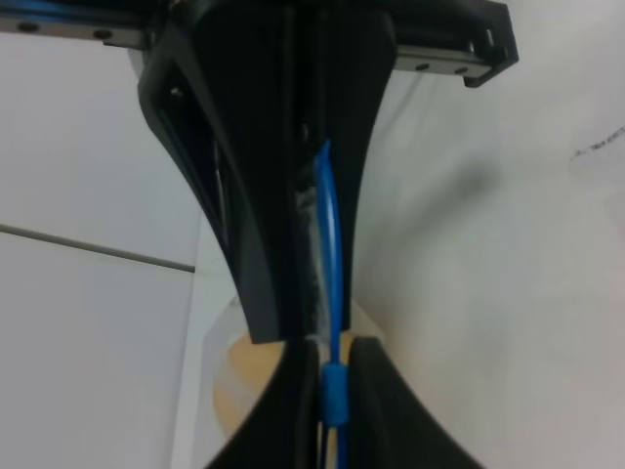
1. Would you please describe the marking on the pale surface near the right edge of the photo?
A dark, broken streak
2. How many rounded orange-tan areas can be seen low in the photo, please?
There is one rounded orange-tan area.
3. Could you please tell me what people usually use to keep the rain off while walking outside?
An umbrella or a raincoat
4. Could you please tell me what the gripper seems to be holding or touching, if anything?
It seems to be holding a thin, blue, strip-like object.
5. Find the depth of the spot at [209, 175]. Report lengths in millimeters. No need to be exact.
165 mm
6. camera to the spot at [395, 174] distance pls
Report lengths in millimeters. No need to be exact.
348 mm
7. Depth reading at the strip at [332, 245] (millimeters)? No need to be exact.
135 mm
